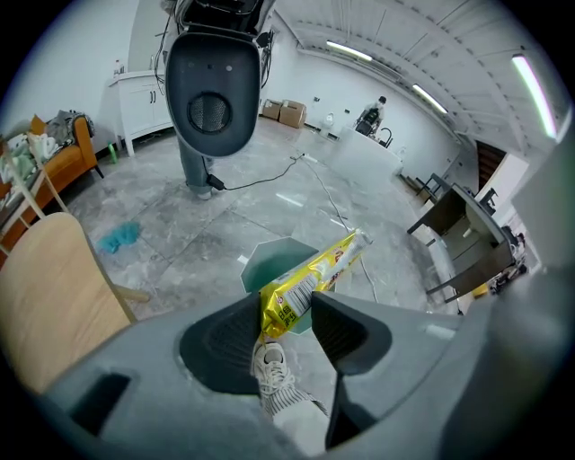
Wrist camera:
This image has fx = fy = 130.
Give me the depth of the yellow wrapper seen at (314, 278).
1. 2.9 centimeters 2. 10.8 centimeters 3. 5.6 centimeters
2
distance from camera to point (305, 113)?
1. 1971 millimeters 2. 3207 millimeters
2
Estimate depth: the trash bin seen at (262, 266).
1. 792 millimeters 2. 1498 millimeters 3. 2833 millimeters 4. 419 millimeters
4
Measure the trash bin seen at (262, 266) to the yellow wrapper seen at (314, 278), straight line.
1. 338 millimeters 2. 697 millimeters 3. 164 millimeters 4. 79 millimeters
1
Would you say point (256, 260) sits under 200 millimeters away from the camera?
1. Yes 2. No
2
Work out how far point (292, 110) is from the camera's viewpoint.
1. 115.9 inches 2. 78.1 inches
1
